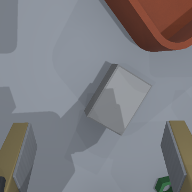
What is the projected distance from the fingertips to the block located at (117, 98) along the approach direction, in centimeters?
6.6
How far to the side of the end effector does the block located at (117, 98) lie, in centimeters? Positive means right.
1.7
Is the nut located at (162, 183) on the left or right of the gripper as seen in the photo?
right
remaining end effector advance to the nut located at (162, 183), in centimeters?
4.2
